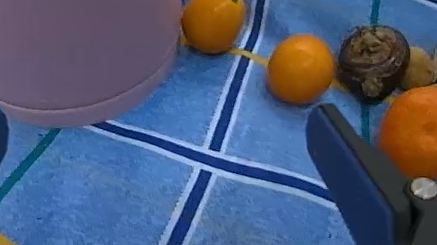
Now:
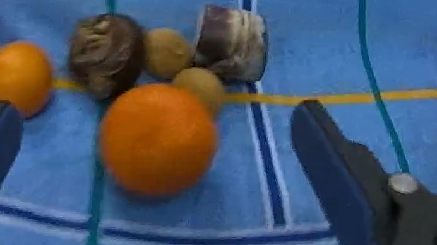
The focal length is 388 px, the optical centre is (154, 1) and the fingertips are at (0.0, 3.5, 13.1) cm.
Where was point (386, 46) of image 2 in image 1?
out of view
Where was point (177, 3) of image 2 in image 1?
[422, 29]
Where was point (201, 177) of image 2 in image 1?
out of view
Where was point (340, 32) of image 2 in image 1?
out of view
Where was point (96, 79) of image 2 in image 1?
[372, 79]
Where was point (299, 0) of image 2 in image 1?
out of view
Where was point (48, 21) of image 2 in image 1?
[320, 23]
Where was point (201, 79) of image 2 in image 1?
out of view
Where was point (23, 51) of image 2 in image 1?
[315, 44]
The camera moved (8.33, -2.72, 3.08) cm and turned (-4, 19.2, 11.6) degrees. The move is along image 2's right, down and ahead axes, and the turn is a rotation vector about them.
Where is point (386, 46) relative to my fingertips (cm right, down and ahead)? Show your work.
In image 1: out of view, so can't triangulate
Estimated depth ≈ 21.8 cm
Right of the camera ≈ 15.0 cm
Down from the camera ≈ 2.9 cm
From the fingertips = (right, down, depth) − fingertips = (15.0, 2.9, 21.8) − (0.0, 3.5, 13.1) = (15.0, -0.6, 8.7) cm
Between the fingers? no
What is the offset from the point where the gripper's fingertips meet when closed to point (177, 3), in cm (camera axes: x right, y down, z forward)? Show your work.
In image 1: (422, 29)
Lens distortion: too large to triangulate
Estimated depth ≈ 22.3 cm
Right of the camera = (x − centre x) × depth ÷ focal length = (177 − 154) × 22.3 ÷ 388 = 1.3 cm
Down from the camera = (y − centre y) × depth ÷ focal length = (3 − 1) × 22.3 ÷ 388 = 0.1 cm
From the fingertips = (right, down, depth) − fingertips = (1.3, 0.1, 22.3) − (0.0, 3.5, 13.1) = (1.3, -3.4, 9.2) cm
Between the fingers? no
